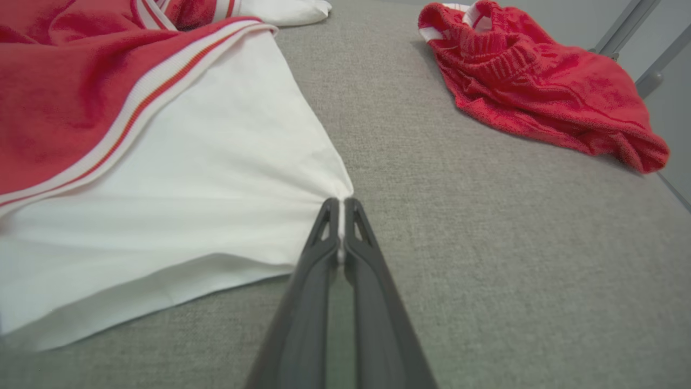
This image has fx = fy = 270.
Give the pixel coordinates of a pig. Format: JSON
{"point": null}

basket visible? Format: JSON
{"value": false}

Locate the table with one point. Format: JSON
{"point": [485, 243]}

